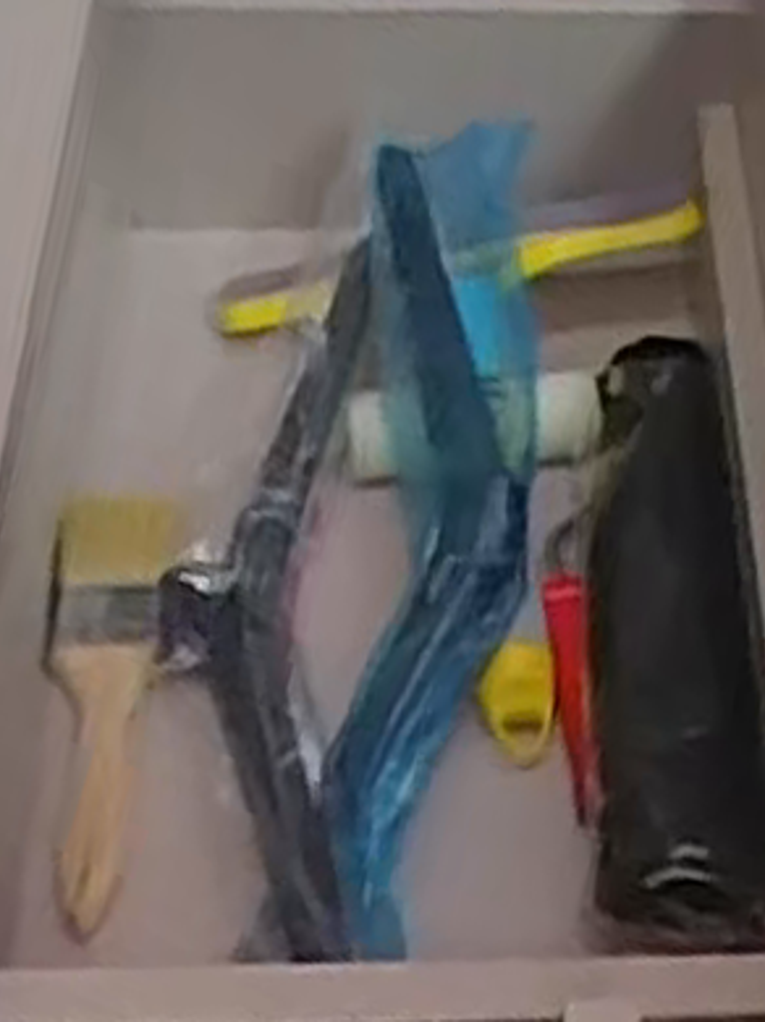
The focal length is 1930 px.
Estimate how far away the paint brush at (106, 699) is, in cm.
70.5
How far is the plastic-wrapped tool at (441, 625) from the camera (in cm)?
71.4
